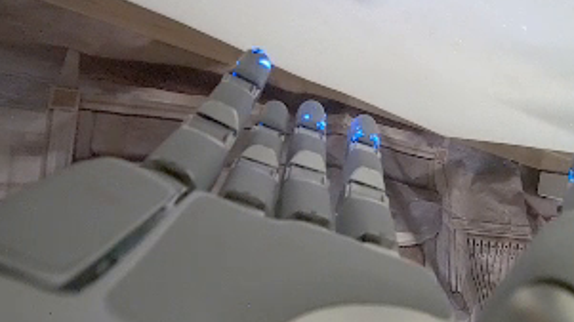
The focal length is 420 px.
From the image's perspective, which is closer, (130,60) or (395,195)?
(130,60)

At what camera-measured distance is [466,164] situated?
0.778 metres

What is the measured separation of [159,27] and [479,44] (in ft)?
1.254

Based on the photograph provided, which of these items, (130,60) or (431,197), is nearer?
(130,60)

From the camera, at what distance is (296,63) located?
425mm

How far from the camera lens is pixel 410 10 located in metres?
0.219

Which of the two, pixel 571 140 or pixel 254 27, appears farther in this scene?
pixel 571 140

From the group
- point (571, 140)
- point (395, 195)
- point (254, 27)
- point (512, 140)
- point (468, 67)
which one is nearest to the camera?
point (468, 67)

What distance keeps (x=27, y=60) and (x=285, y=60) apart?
11.78 inches

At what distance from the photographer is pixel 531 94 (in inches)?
11.68

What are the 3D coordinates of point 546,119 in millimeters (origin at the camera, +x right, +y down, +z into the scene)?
(236, -35, 352)

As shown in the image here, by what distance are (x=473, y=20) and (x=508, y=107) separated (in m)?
0.178

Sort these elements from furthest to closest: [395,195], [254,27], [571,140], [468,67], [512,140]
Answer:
1. [395,195]
2. [512,140]
3. [571,140]
4. [254,27]
5. [468,67]

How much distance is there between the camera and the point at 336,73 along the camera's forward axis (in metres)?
0.419

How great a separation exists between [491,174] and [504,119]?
431mm

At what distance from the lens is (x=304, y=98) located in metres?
0.660

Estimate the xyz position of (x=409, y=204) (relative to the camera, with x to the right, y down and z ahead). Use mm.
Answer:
(212, 68, 711)

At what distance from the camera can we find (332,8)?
25.2 centimetres

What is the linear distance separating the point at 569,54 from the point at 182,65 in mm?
472

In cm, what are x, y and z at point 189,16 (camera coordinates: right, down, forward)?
(-7.9, -11.3, 36.2)

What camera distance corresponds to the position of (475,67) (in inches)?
10.99

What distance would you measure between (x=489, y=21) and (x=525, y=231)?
0.709m

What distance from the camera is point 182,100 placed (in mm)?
567
